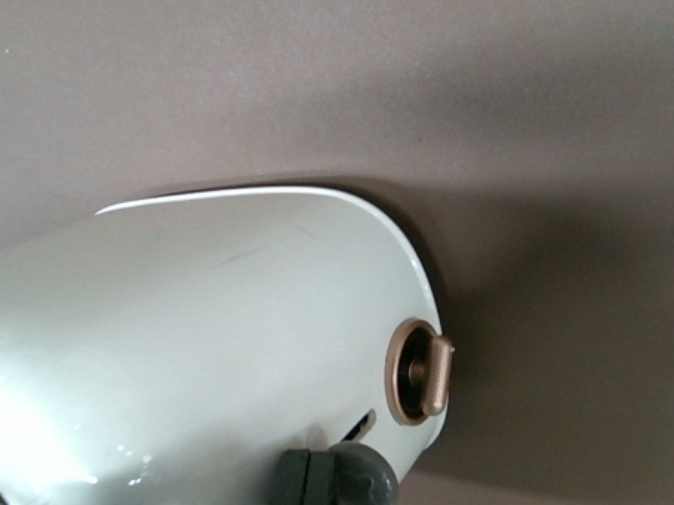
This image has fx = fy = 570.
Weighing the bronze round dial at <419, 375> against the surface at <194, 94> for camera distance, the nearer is the bronze round dial at <419, 375>.
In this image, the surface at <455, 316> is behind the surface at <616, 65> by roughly 65mm.
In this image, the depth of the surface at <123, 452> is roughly 130mm.
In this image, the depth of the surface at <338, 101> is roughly 234mm.
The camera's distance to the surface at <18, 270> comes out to 190mm.
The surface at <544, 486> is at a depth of 247mm.
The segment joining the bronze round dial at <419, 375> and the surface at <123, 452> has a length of 113mm.
